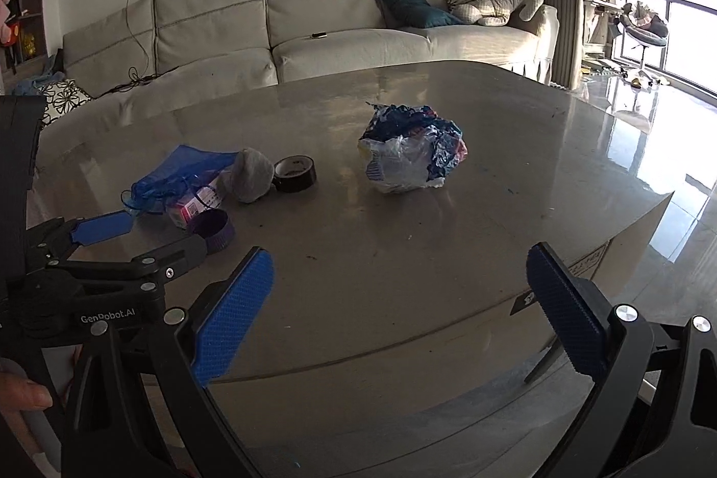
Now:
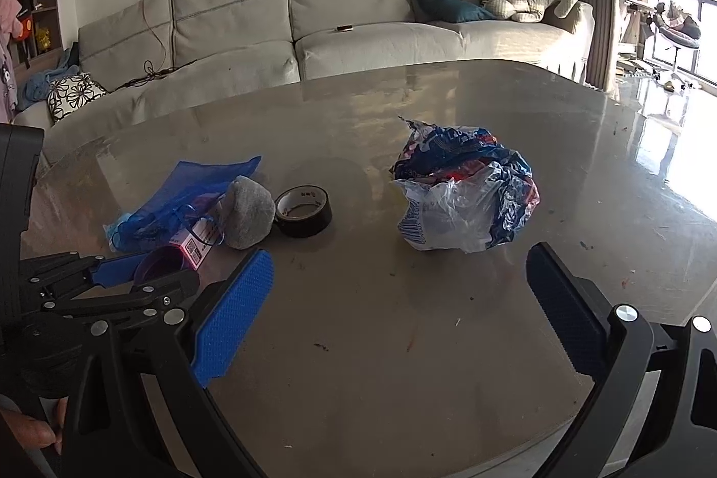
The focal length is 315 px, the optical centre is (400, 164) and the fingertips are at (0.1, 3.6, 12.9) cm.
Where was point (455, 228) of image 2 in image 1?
[403, 167]
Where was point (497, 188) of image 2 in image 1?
[432, 140]
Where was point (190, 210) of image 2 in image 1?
[195, 179]
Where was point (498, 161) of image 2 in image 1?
[435, 125]
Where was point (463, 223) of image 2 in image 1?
[409, 164]
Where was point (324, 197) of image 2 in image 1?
[310, 163]
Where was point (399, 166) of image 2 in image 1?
[366, 135]
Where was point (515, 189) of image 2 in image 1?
[445, 142]
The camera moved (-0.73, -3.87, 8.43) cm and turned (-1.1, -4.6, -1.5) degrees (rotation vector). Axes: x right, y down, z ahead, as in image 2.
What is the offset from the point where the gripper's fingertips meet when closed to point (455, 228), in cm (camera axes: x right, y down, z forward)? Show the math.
In image 1: (403, 167)
Lens distortion: small
Without the rotation = (403, 167) rotated by (1.1, 4.6, 1.5) degrees = (428, 161)
Parallax in y = 161 - 228 = -67 px
Pixels from centre = 161 - 164 = -3 px
Depth = (focal length × move down - pixels from centre × move ahead) / parallax = (315 × (-3.87) - (-3) × 8.43) / (-67) = (-1219.05 - (-25.29)) / (-67) = -1193.76 / (-67) = 17.8 cm
Right of the camera = (x - centre x) × depth / focal length = (455 - 400) × 17.8 / 315 = 3.1 cm
Down from the camera = (y - centre y) × depth / focal length = (228 - 164) × 17.8 / 315 = 3.6 cm
From the fingertips = (right, down, depth) - fingertips = (3.1, 3.6, 17.8) - (0.1, 3.6, 12.9) = (3.0, 0.0, 4.9) cm
Between the fingers? no
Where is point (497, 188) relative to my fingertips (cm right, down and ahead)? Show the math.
In image 1: (432, 140)
Lens distortion: small
Without the rotation = (432, 140) rotated by (1.1, 4.6, 1.5) degrees = (459, 135)
Parallax in y = 135 - 188 = -53 px
Pixels from centre = 135 - 164 = -29 px
Depth = (focal length × move down - pixels from centre × move ahead) / parallax = (315 × (-3.87) - (-29) × 8.43) / (-53) = (-1219.05 - (-244.47)) / (-53) = -974.58 / (-53) = 18.4 cm
Right of the camera ≈ 5.9 cm
Down from the camera ≈ 1.4 cm
From the fingertips = (right, down, depth) - fingertips = (5.9, 1.4, 18.4) - (0.1, 3.6, 12.9) = (5.8, -2.2, 5.5) cm
Between the fingers? no
